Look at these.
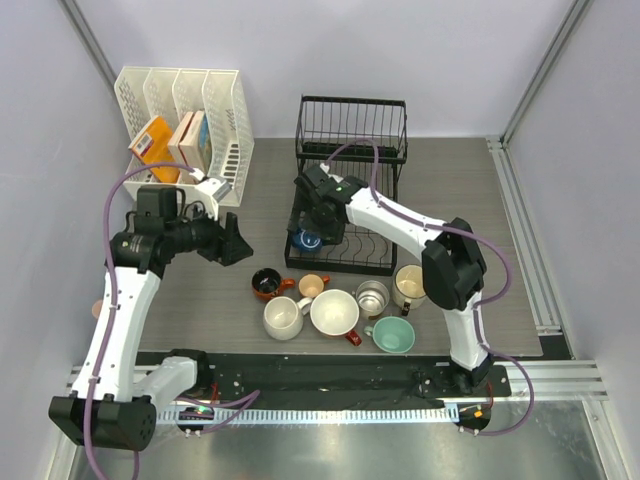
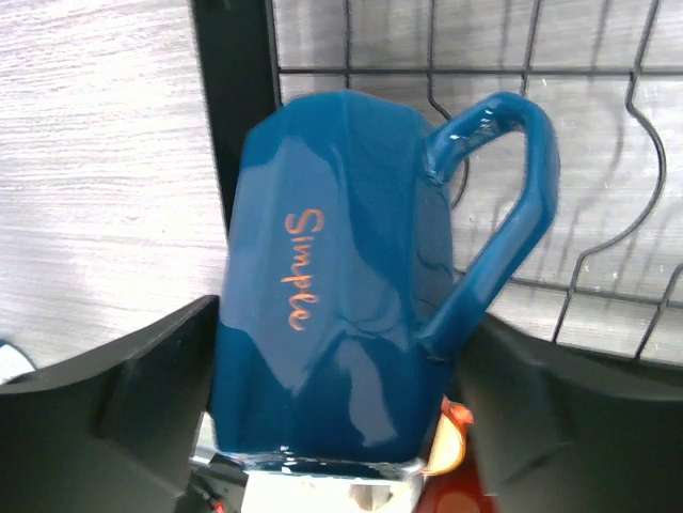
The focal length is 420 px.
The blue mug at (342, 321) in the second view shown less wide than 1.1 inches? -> no
